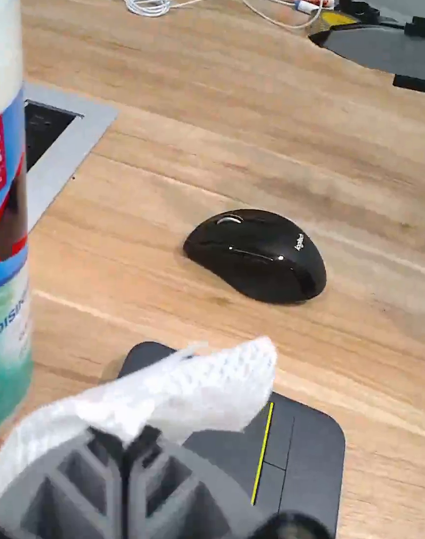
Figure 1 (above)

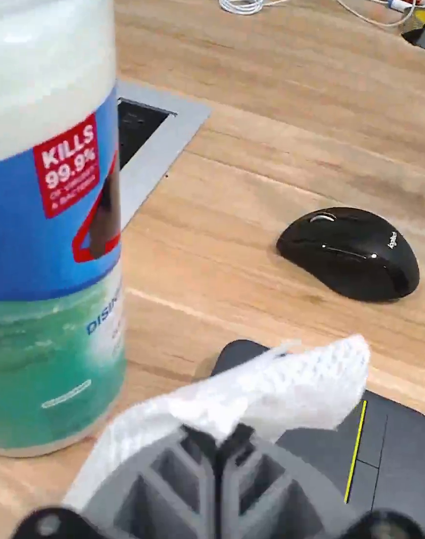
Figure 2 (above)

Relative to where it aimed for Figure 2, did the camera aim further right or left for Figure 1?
right
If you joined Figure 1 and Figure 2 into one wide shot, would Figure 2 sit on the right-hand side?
no
